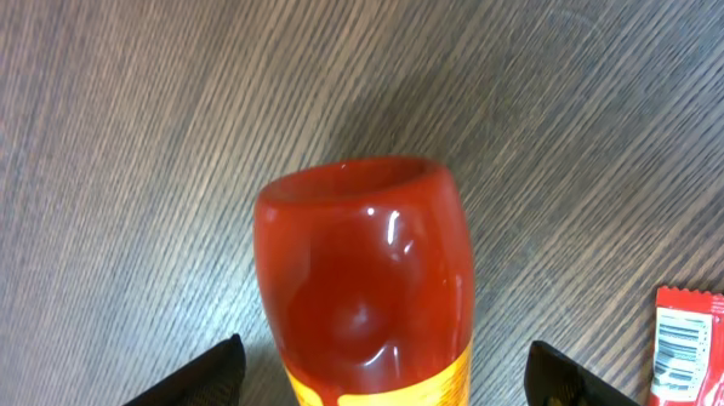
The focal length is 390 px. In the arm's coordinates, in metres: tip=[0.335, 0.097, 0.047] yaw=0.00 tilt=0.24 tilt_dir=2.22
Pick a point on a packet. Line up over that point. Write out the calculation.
Packet: pixel (710, 329)
Going straight down, the gripper lands at: (383, 358)
Gap right in the picture ≈ 0.104 m
Gap up in the picture ≈ -0.011 m (measured parallel to the ground, though from here the point appears above the landing spot)
Picture right, in the arm's axes = (cos(yaw), sin(yaw)) = (cos(0.00), sin(0.00)) = (1.000, 0.000)
Picture up, in the arm's axes = (-sin(yaw), cos(yaw)) = (0.000, 1.000)
Move = gap right * picture right + gap up * picture up = 0.104 * (1.000, 0.000) + (-0.011) * (0.000, 1.000) = (0.104, -0.011) m
Target = tip + move = (0.335, 0.097) + (0.104, -0.011) = (0.439, 0.086) m
Length of the move = sqrt(0.104^2 + (-0.011)^2) = 0.105 m
Lined up before moving (within 0.02 m)? 0.105 >= 0.02, so no
